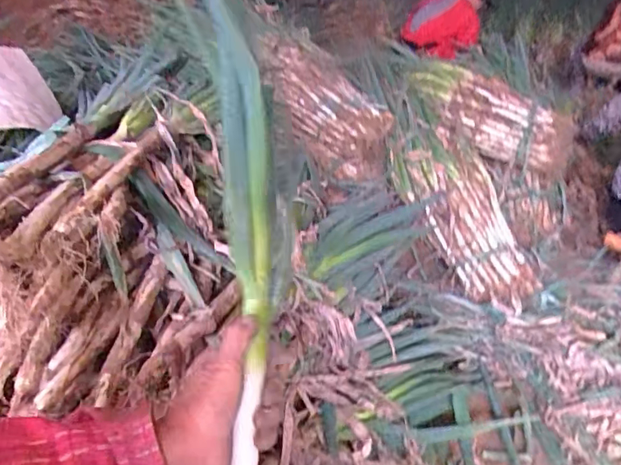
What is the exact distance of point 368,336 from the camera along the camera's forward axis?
96.9 centimetres

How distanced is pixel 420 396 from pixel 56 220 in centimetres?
62.3

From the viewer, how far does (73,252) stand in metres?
0.59

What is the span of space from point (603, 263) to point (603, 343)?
0.32 m

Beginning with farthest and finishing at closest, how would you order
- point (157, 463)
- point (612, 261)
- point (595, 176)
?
1. point (595, 176)
2. point (612, 261)
3. point (157, 463)

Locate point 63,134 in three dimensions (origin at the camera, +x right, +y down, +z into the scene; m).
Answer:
(-0.366, -0.145, 0.782)

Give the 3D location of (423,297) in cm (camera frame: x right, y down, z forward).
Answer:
(29.2, 16.8, 137.4)

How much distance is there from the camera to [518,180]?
5.084ft

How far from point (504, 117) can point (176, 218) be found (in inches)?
44.53

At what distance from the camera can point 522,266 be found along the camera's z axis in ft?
4.49

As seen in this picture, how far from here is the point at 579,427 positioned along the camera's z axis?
1.01 m

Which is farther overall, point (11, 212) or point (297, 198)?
point (297, 198)

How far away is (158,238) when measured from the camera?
0.74m

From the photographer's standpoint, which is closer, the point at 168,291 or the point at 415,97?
the point at 168,291

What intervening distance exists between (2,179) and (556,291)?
51.04 inches

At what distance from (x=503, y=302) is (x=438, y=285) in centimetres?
16.7

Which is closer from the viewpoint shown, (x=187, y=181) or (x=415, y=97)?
(x=187, y=181)

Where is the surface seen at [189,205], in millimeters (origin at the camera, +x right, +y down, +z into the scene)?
(-179, -41, 780)

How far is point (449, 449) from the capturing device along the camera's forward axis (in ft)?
3.12

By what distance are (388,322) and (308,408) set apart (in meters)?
0.28

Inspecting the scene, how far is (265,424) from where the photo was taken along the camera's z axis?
15.94 inches

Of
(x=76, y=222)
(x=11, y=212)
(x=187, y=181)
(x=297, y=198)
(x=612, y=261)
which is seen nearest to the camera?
(x=76, y=222)

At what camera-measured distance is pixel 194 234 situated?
2.429 feet
